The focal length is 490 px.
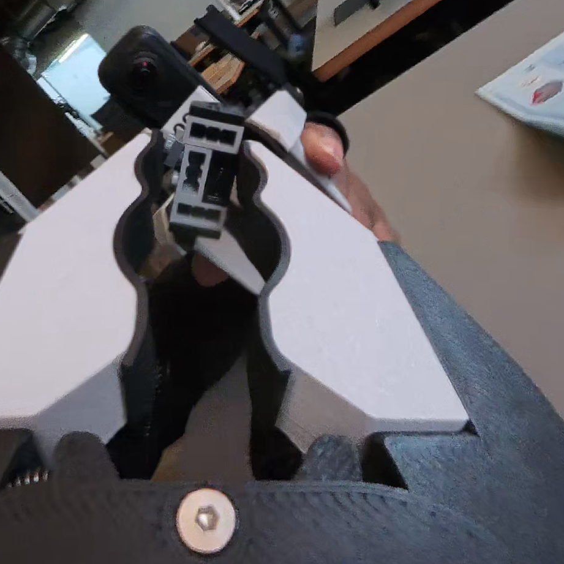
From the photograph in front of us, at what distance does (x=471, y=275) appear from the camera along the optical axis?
0.287m

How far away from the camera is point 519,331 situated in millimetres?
248

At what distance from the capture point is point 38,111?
2.140 metres

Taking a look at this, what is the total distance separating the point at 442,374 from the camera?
0.079m

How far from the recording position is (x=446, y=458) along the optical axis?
2.75 inches

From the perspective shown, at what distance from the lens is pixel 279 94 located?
19.6 centimetres

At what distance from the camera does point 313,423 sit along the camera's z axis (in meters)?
0.076

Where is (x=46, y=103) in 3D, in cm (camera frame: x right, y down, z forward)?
(-114.6, -86.1, 214.1)

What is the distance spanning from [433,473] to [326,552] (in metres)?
0.019

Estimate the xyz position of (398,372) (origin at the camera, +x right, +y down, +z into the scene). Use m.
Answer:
(0.016, 0.012, 0.078)

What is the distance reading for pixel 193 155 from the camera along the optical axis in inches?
5.47

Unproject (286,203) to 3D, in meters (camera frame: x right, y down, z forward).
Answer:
(0.000, -0.017, 0.104)

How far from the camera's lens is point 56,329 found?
0.073 m
